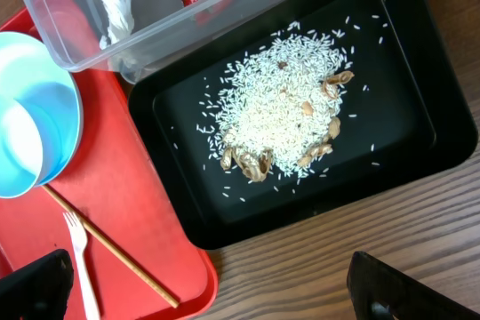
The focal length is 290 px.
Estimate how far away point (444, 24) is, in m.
0.26
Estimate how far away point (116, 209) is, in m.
0.36
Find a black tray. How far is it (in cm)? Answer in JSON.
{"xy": [414, 120], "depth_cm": 27.1}
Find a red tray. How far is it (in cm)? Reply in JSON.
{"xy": [108, 182], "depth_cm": 35.2}
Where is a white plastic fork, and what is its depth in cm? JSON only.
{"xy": [76, 230], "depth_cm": 36.6}
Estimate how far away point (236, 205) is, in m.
0.32
